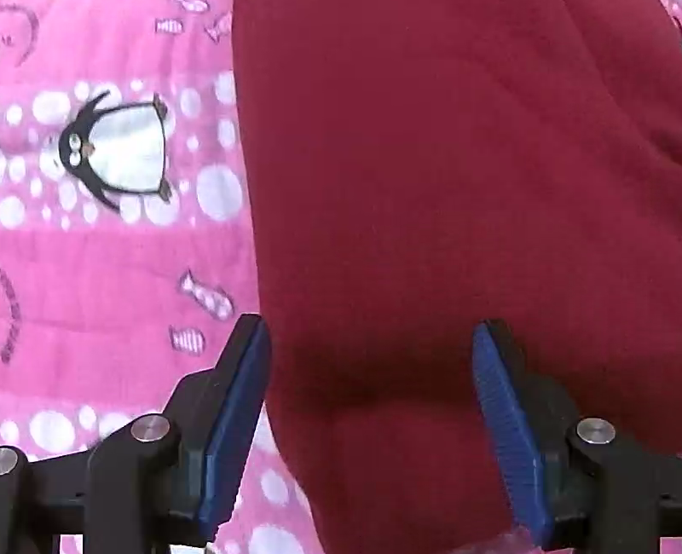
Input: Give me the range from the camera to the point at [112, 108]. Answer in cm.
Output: 20.1 cm
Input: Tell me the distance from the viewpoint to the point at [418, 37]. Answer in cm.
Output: 15.4 cm
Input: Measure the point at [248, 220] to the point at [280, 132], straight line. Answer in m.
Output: 0.058 m
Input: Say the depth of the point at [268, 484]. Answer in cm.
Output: 16.9 cm
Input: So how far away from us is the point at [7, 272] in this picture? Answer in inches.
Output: 7.5 in
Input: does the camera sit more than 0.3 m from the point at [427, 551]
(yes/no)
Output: no
